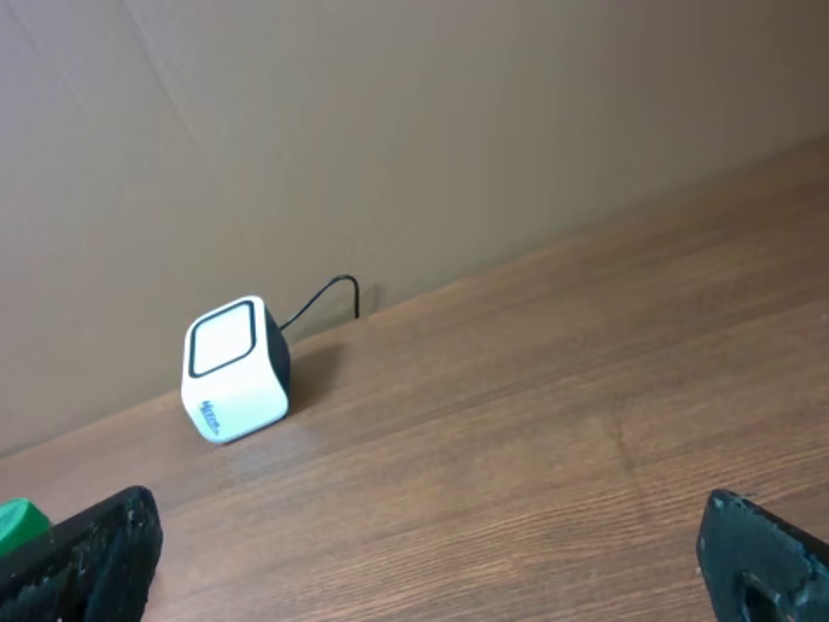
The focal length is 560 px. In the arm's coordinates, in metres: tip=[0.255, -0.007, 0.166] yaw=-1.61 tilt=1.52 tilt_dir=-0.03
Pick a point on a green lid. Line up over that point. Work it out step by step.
Green lid: at (14, 520)
Where the gripper would land: below the image
Offset right in the image ≈ -0.345 m
Offset up in the image ≈ 0.199 m
Image right, in the arm's axes = (cos(yaw), sin(yaw)) = (cos(-1.61), sin(-1.61)) = (-0.039, -0.999)
Image up, in the arm's axes = (-sin(yaw), cos(yaw)) = (0.999, -0.039)
Move = offset right * image right + offset up * image up = -0.345 * (-0.039, -0.999) + 0.199 * (0.999, -0.039) = (0.212, 0.337) m
New position = tip + move = (0.255, -0.007) + (0.212, 0.337) = (0.467, 0.330) m
Distance to move = sqrt(0.212^2 + 0.337^2) = 0.398 m
Lined up before moving (within 0.02 m)? 0.398 >= 0.02, so no
